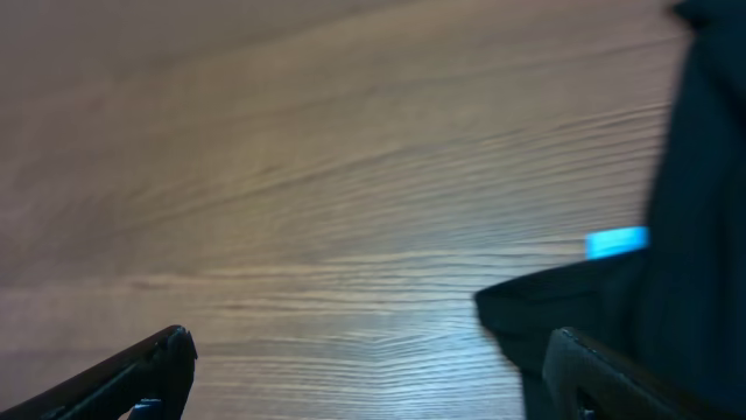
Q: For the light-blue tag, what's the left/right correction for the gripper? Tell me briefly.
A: 19.2 centimeters to the right.
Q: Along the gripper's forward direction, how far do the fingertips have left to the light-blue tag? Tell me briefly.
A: Looks like 18.5 centimeters.
